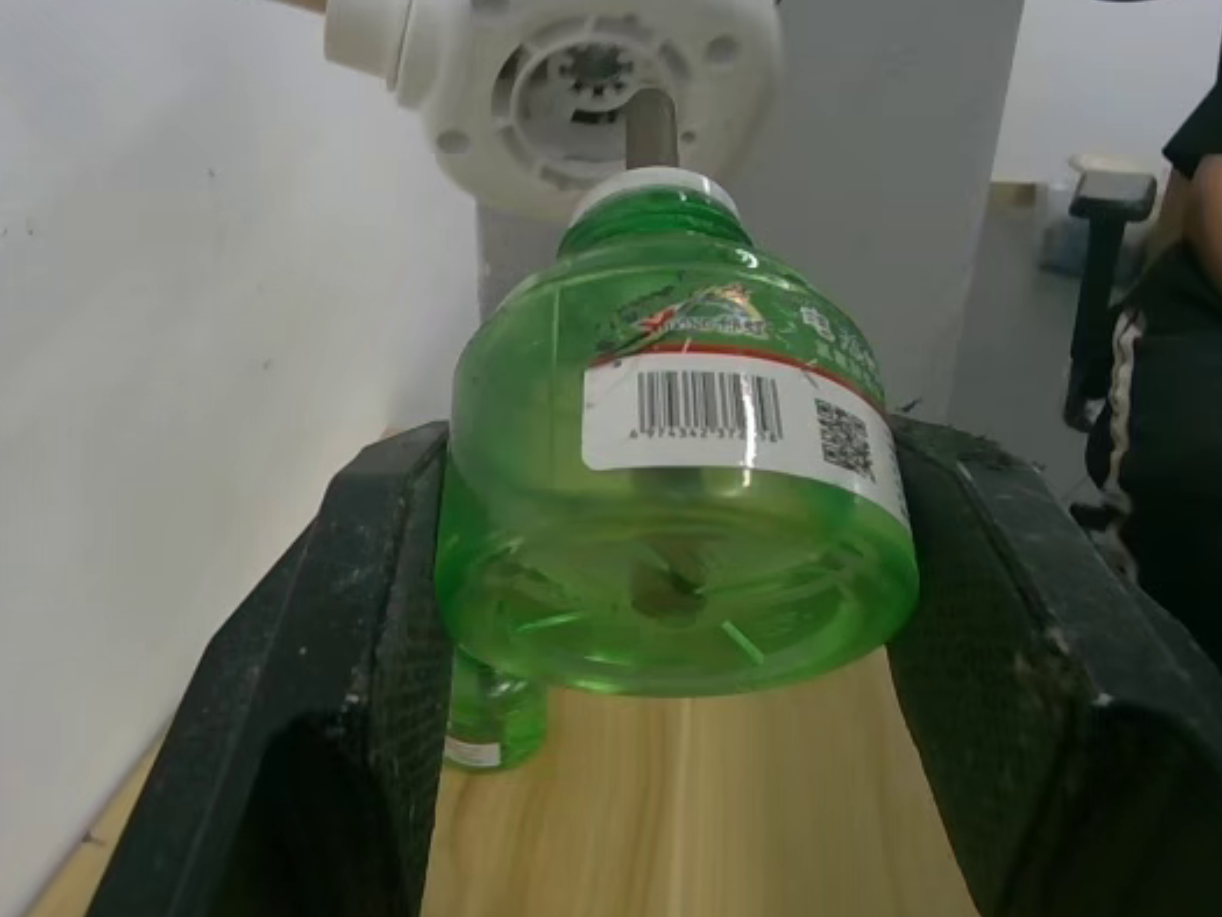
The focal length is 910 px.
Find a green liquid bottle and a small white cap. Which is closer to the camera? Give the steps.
Green liquid bottle: at (673, 517), depth ≈ 6.6 cm
Small white cap: at (634, 180), depth ≈ 10.7 cm
Comparison: 6.6 < 10.7
Closer to the camera: green liquid bottle
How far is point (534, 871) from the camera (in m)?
0.283
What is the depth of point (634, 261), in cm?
8.3
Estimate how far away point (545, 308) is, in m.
0.082
